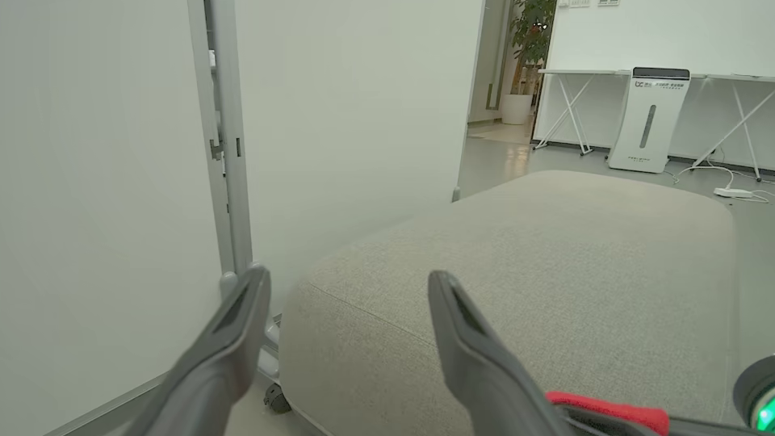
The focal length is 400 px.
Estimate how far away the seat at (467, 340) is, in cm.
61.4
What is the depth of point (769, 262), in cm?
142.9
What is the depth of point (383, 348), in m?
0.47
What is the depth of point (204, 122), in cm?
66.6
